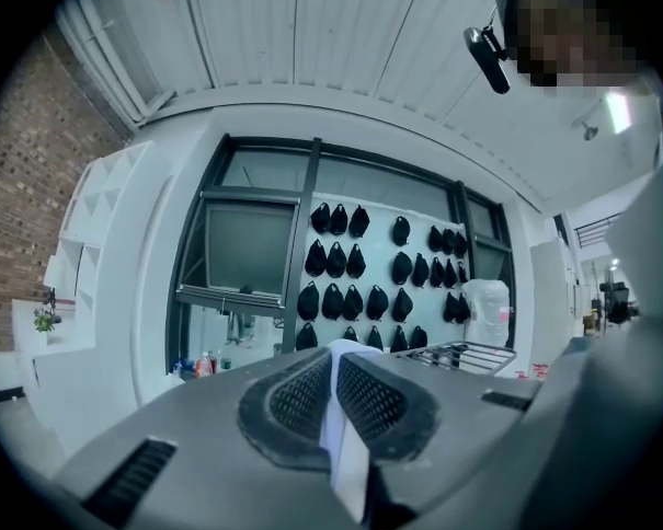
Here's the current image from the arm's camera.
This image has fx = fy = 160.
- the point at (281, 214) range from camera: 1.29 m.
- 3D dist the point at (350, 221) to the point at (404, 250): 0.53 m.
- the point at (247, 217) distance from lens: 1.26 m.
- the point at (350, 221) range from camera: 1.30 m.
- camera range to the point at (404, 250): 1.36 m.
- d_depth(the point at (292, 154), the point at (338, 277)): 0.23 m.
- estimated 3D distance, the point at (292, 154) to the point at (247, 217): 0.80 m.
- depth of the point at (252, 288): 1.27 m.
